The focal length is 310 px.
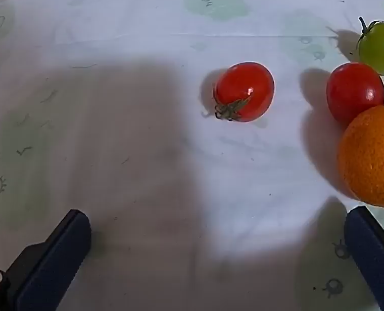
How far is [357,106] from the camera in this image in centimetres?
11.5

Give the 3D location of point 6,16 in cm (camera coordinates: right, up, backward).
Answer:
(-16.0, 11.2, -20.8)

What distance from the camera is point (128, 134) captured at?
13.7cm

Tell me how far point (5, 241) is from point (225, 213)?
95mm

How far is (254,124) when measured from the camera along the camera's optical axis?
0.135 metres

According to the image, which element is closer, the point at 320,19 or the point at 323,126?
the point at 323,126

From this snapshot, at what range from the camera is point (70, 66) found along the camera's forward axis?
0.539 feet

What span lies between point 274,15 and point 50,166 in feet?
0.509

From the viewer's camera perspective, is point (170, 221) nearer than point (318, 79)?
Yes

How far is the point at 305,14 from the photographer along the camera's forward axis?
0.175 m

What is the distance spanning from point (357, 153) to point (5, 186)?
0.490 ft

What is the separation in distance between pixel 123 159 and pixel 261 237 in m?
0.065

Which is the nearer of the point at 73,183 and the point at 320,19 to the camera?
the point at 73,183

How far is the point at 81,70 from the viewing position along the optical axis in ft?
0.530

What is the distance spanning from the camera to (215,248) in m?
0.109

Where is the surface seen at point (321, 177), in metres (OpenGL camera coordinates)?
(0.052, -0.010, -0.119)

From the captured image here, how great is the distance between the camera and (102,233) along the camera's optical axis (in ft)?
0.375
